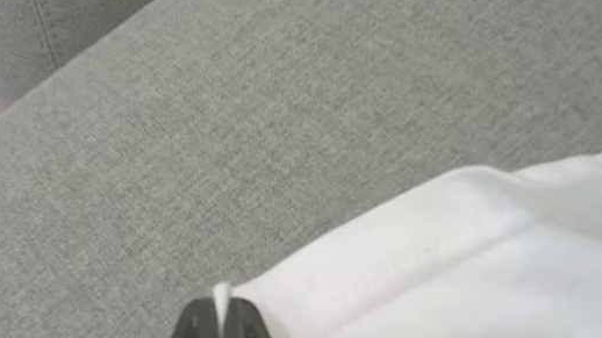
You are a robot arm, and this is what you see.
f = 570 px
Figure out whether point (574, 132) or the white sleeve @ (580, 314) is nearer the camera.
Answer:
white sleeve @ (580, 314)
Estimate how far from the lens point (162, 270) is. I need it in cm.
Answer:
13.1
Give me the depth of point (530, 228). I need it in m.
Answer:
0.132
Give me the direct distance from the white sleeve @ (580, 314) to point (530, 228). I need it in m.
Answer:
0.021
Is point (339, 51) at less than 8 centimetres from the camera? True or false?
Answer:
false
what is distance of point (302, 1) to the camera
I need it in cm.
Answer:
17.3
